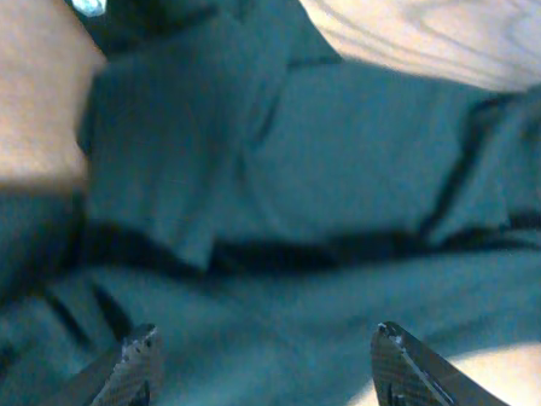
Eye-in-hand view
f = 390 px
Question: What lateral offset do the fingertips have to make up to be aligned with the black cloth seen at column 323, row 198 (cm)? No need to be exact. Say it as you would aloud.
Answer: right: four centimetres

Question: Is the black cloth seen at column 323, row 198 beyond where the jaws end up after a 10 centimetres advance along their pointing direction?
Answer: yes

